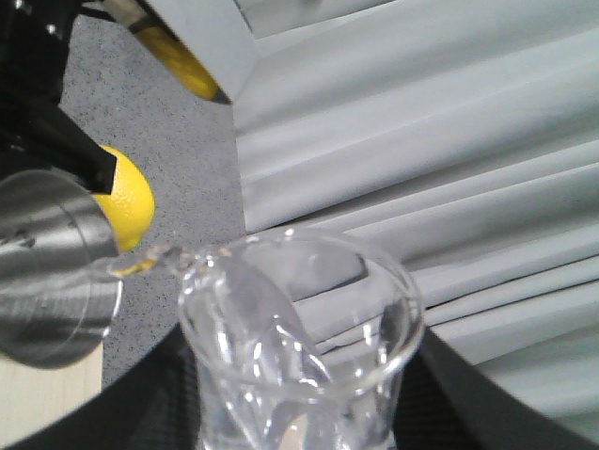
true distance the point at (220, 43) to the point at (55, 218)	6.5 cm
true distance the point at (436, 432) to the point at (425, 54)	73.3 cm
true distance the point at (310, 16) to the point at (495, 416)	84.1 cm
